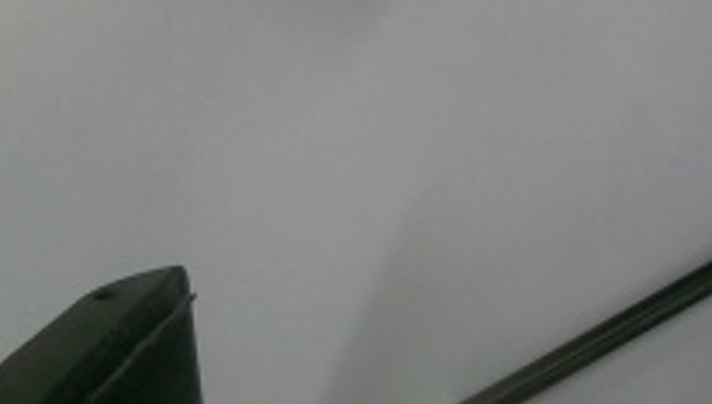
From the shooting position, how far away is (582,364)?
14.0 cm

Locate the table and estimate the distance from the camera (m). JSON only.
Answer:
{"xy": [433, 46], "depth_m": 0.164}

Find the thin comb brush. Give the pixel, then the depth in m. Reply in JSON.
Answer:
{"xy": [537, 378], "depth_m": 0.141}

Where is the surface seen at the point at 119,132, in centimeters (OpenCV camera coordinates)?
(-5.0, -1.5, 17.0)

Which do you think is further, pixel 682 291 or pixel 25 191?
pixel 25 191

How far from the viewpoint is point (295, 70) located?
168mm

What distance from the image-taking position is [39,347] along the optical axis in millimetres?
77

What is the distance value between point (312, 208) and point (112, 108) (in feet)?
0.166

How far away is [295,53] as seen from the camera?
0.553 ft

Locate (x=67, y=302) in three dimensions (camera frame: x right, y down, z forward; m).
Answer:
(-0.059, 0.021, 0.162)

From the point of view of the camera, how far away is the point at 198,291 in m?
0.158

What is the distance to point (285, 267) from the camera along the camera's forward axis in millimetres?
156

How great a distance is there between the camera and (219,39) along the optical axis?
0.172m

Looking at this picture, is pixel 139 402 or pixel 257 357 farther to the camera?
pixel 257 357

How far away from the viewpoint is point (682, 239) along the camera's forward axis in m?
0.145

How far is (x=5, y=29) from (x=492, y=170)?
0.376 ft

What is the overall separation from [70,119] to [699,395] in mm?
144

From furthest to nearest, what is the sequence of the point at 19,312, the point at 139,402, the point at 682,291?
1. the point at 19,312
2. the point at 682,291
3. the point at 139,402

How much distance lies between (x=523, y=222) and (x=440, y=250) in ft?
0.059
